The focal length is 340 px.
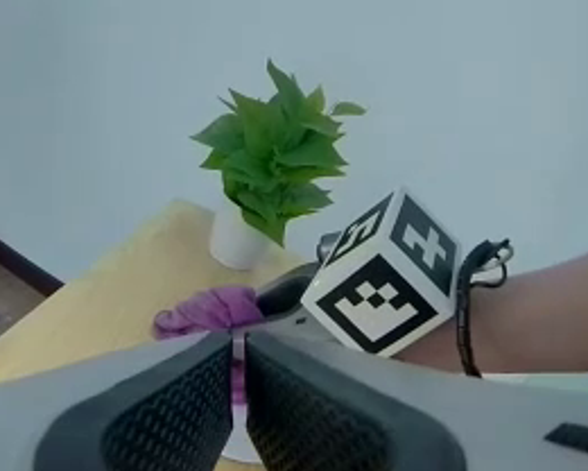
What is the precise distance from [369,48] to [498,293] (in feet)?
2.738

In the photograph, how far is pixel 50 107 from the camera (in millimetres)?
919

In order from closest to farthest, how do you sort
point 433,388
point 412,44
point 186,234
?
1. point 433,388
2. point 186,234
3. point 412,44

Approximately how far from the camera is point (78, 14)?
809 mm

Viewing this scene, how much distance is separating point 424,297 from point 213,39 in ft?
3.026

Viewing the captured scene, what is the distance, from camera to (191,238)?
529 mm

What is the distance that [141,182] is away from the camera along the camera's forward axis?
999 millimetres

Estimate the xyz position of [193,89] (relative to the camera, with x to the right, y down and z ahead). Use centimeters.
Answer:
(-28.7, -41.9, 89.5)

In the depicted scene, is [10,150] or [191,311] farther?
[10,150]

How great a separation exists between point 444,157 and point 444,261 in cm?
83.5

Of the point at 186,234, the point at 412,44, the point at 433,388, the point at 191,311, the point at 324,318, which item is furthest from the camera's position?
the point at 412,44

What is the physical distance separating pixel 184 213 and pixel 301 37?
60.6 cm

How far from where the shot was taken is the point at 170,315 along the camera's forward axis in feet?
1.019

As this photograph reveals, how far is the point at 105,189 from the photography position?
3.325 ft

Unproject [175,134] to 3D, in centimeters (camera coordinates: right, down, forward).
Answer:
(-35.2, -29.5, 94.2)

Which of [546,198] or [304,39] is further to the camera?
[546,198]

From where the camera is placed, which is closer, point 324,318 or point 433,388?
point 433,388

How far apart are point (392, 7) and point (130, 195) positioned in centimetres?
97.9

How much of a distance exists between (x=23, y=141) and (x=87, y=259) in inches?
19.55

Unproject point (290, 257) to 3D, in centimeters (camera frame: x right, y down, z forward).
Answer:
(-0.6, 4.1, 65.6)

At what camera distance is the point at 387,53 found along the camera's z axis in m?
0.849

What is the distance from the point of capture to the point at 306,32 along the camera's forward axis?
0.834 meters

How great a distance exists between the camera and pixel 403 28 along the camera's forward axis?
2.702ft
